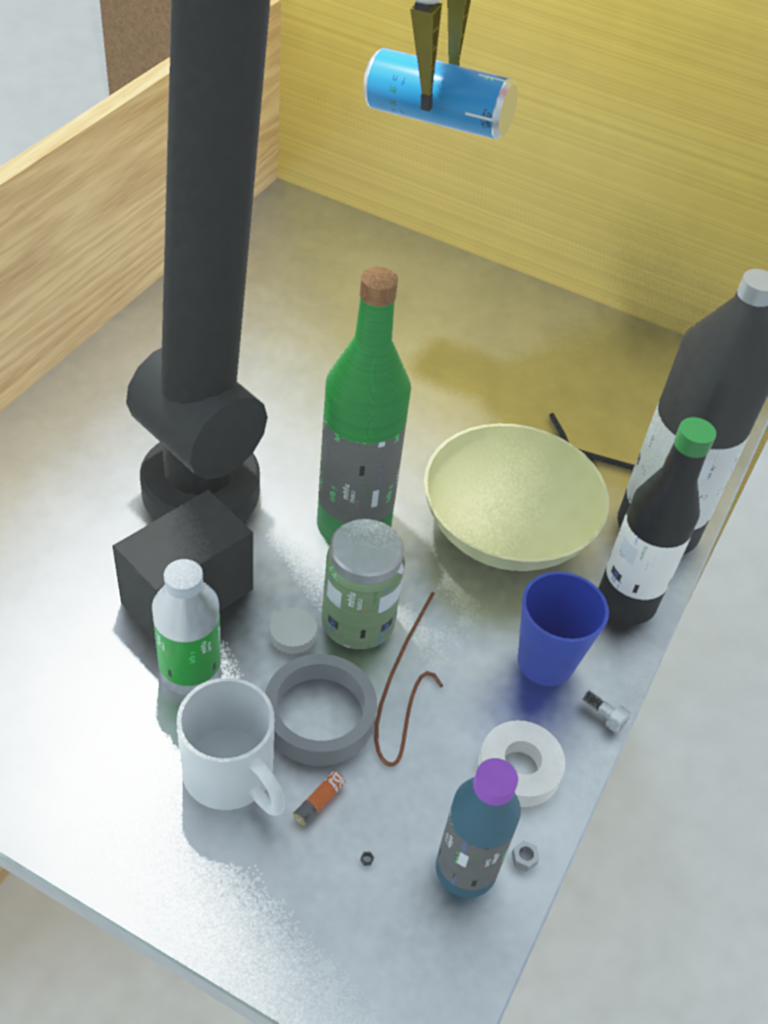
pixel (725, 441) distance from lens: 100.4cm
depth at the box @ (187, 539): 97.7cm
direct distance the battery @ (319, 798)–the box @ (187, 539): 25.2cm
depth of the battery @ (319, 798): 90.3cm
